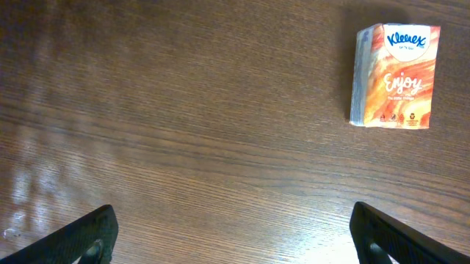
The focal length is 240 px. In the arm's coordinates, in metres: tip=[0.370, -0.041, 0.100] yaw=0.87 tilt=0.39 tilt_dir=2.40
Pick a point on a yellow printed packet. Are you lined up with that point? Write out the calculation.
Yellow printed packet: pixel (397, 47)
Where the gripper would land: (232, 162)
Error right in the picture ~ 0.118 m
Error up in the picture ~ 0.090 m
Picture right, in the arm's axes = (cos(yaw), sin(yaw)) = (cos(0.87), sin(0.87)) = (0.645, 0.764)
Picture up, in the arm's axes = (-sin(yaw), cos(yaw)) = (-0.764, 0.645)
Move = error right * picture right + error up * picture up = 0.118 * (0.645, 0.764) + 0.090 * (-0.764, 0.645) = (0.007, 0.148) m
New position = tip + move = (0.370, -0.041) + (0.007, 0.148) = (0.377, 0.107) m
Distance to move = sqrt(0.007**2 + 0.148**2) = 0.148 m
Lined up (within 0.02 m)? 0.148 >= 0.02, so no
